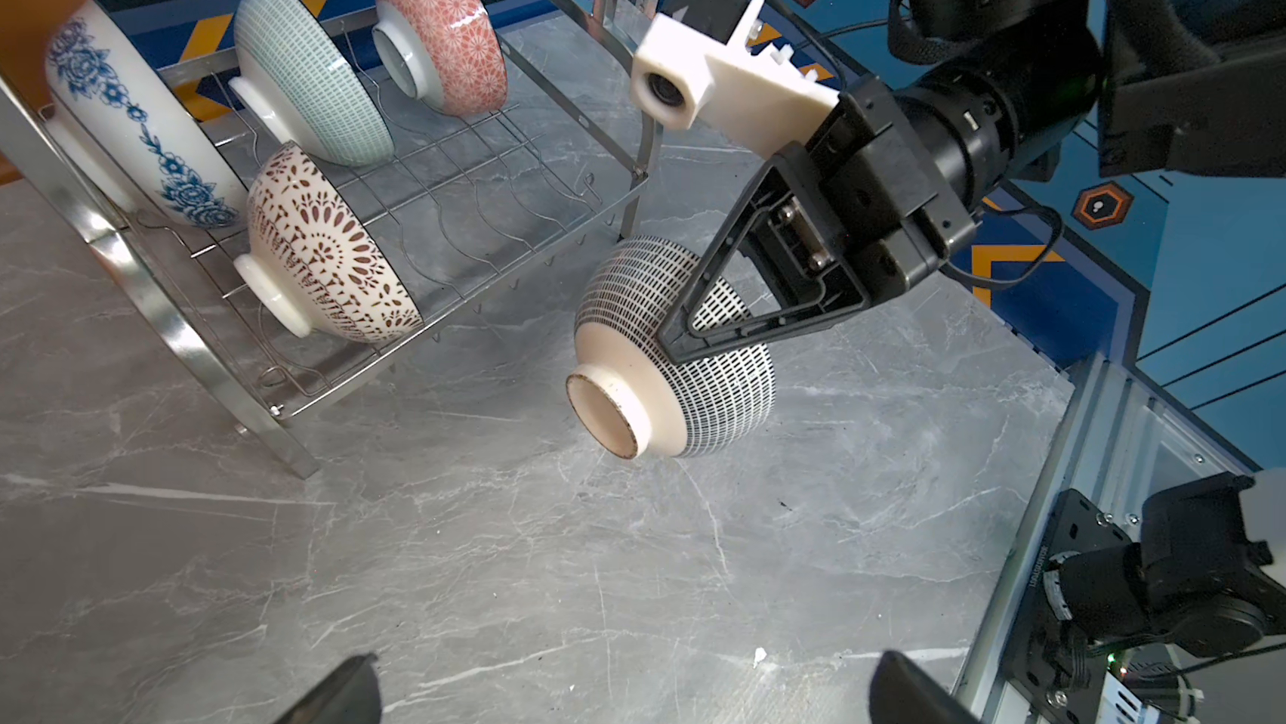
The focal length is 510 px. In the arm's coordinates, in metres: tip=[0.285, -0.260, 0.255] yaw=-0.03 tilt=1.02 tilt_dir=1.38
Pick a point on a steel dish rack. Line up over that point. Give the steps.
Steel dish rack: at (156, 295)
Where the gripper would land: (526, 703)
Offset right in the picture: about -0.177 m
Offset up in the picture: about 0.137 m
Picture right, in the arm's axes = (cos(yaw), sin(yaw)) = (cos(-0.03), sin(-0.03)) = (1.000, -0.030)
Picture up, in the arm's axes = (-sin(yaw), cos(yaw)) = (0.030, 1.000)
Move = offset right * picture right + offset up * picture up = -0.177 * (1.000, -0.030) + 0.137 * (0.030, 1.000) = (-0.173, 0.142) m
New position = tip + move = (0.285, -0.260) + (-0.173, 0.142) = (0.112, -0.118) m
Distance to move = sqrt((-0.173)^2 + 0.142^2) = 0.224 m
Lined up before the move (within 0.02 m)? 0.224 >= 0.02, so no
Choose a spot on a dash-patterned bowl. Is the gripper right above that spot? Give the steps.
Dash-patterned bowl: at (713, 413)
Where the gripper would land: (526, 703)
Offset right in the picture: about 0.059 m
Offset up in the picture: about 0.103 m
Picture right, in the arm's axes = (cos(yaw), sin(yaw)) = (cos(-0.03), sin(-0.03)) = (1.000, -0.030)
Picture up, in the arm's axes = (-sin(yaw), cos(yaw)) = (0.030, 1.000)
Move = offset right * picture right + offset up * picture up = 0.059 * (1.000, -0.030) + 0.103 * (0.030, 1.000) = (0.062, 0.101) m
New position = tip + move = (0.285, -0.260) + (0.062, 0.101) = (0.347, -0.159) m
Distance to move = sqrt(0.062^2 + 0.101^2) = 0.119 m
Lined up (within 0.02 m)? 0.119 >= 0.02, so no
